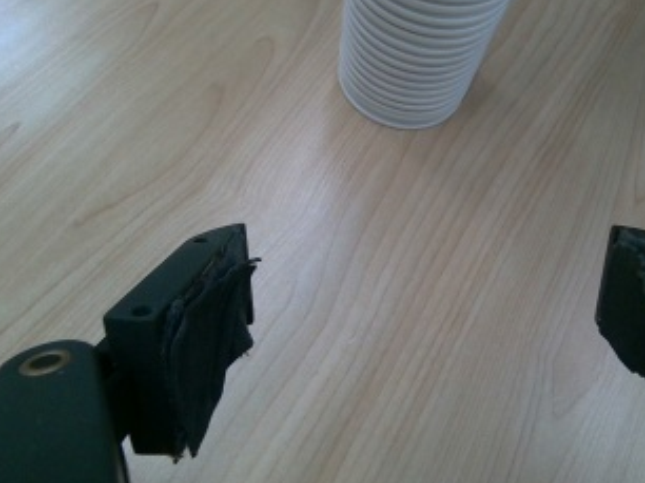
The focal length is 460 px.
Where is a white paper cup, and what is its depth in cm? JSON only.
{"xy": [418, 34], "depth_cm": 18.7}
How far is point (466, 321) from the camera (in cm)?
21.0
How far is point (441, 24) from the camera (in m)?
0.182
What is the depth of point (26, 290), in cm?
18.8
